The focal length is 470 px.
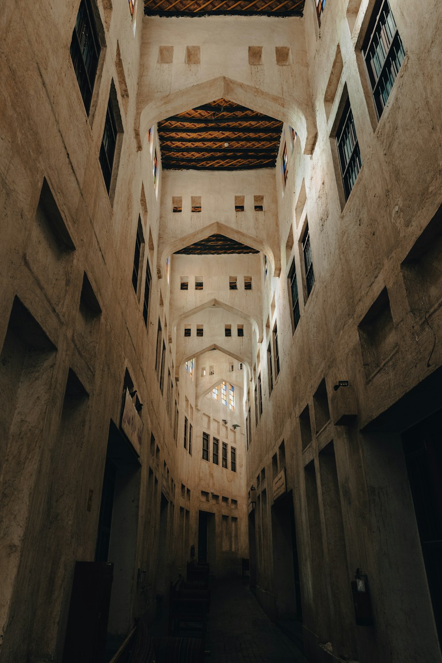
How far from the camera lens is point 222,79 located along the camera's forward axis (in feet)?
35.1

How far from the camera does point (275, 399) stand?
14.0 meters

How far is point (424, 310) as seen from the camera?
4.80m

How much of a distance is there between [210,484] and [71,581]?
77.2ft

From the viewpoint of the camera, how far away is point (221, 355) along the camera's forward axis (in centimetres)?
2942

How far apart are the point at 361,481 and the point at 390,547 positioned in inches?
33.0

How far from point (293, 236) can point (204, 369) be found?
57.8 ft

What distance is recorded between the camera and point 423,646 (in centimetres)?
501

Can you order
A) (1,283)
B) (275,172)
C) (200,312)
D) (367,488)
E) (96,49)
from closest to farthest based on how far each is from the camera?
(1,283), (367,488), (96,49), (275,172), (200,312)

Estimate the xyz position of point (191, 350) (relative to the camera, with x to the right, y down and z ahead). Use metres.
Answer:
(-1.34, 0.87, 21.53)

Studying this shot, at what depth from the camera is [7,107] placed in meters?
3.54

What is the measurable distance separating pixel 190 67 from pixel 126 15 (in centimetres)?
222

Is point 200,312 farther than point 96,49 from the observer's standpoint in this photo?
Yes

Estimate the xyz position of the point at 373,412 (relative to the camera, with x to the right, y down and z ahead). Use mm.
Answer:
(1889, 1006, 5828)

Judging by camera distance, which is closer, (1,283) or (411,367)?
(1,283)

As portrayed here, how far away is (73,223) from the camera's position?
5.33 metres

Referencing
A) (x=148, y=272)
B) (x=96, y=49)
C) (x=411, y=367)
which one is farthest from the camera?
(x=148, y=272)

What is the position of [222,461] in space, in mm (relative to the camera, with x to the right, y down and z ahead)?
(71, 8382, 30391)

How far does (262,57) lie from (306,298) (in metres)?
5.83

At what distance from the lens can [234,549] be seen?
29609 millimetres

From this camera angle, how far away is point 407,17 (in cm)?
502

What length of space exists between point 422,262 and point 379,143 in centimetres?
181

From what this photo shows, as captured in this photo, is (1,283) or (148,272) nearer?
(1,283)
